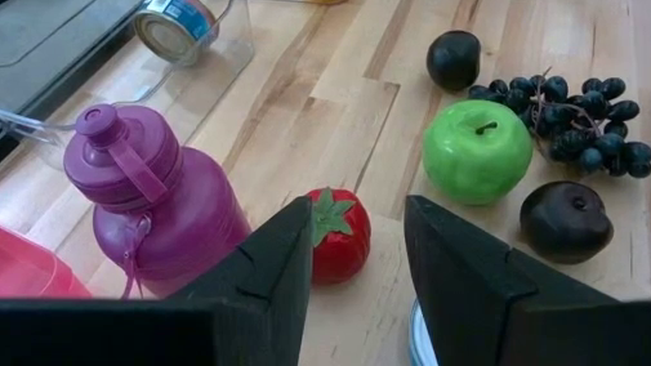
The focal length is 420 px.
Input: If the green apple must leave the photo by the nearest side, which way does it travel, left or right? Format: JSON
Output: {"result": "right"}
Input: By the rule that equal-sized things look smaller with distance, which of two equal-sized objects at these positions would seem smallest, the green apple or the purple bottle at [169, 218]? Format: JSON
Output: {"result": "the green apple"}
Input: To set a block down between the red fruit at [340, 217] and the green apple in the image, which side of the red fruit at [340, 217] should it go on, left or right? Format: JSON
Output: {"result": "right"}
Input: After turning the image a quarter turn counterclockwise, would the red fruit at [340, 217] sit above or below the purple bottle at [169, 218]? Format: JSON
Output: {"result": "above"}
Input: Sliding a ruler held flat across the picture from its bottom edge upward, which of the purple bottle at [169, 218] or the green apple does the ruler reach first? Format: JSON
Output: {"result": "the purple bottle"}
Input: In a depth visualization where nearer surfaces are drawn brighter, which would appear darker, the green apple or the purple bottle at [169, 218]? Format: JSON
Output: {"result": "the green apple"}
